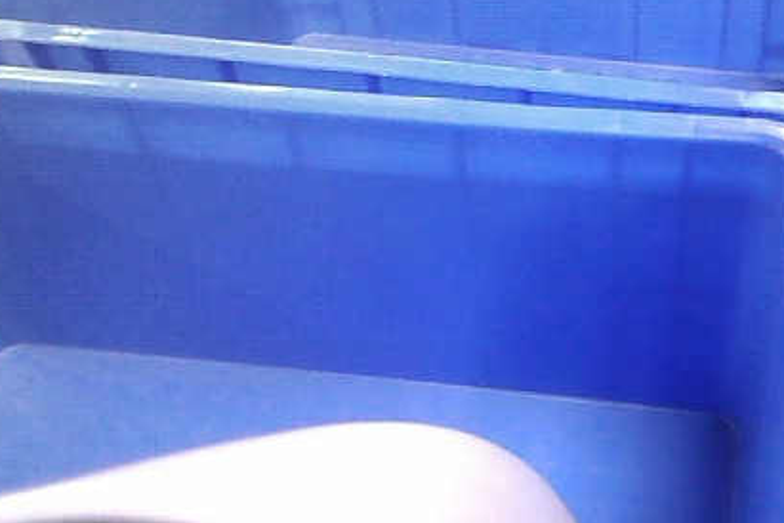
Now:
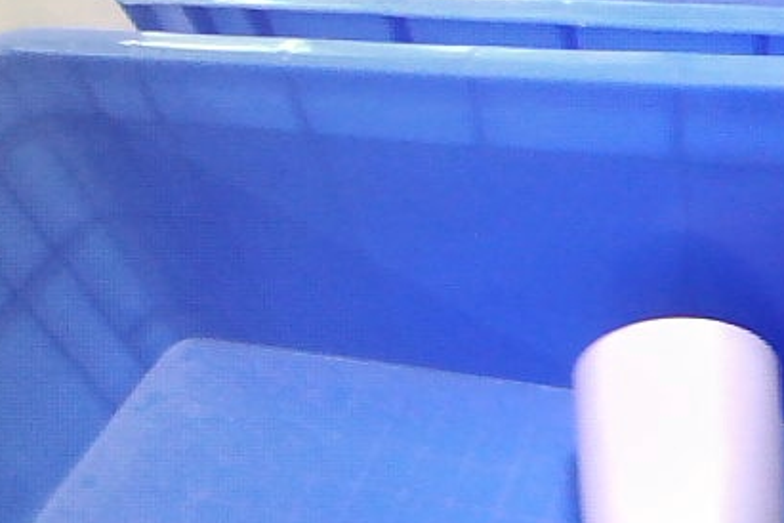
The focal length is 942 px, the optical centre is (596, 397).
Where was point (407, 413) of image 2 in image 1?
[234, 402]
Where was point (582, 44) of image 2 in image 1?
[383, 90]
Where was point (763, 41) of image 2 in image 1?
[527, 94]
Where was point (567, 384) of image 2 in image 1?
[381, 373]
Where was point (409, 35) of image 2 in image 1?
[236, 76]
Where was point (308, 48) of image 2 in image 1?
[145, 84]
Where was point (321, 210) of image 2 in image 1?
[155, 223]
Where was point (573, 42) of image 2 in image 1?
[376, 88]
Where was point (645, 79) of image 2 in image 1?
[433, 119]
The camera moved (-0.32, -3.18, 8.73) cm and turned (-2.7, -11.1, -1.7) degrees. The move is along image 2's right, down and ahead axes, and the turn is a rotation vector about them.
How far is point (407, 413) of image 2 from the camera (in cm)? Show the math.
Same point in image 1: (234, 402)
Lens distortion: small
Corrected for the turn = (234, 402) rotated by (2.7, 11.1, 1.7) degrees = (432, 351)
Disparity in y = 351 - 413 = -62 px
Pixels from centre = 351 - 397 = -46 px
Depth = (focal length * move down - pixels from centre * move ahead) / disparity = (942 * (-3.18) - (-46) * 8.73) / (-62) = (-2995.56 - (-401.58)) / (-62) = -2593.98 / (-62) = 41.8 cm
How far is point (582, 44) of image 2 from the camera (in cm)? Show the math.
Same point in image 1: (383, 90)
Lens distortion: small
Corrected for the turn = (383, 90) rotated by (2.7, 11.1, 1.7) degrees = (577, 44)
Disparity in x = 577 - 582 = -5 px, too small to triangulate
Depth ≈ 33.4 cm
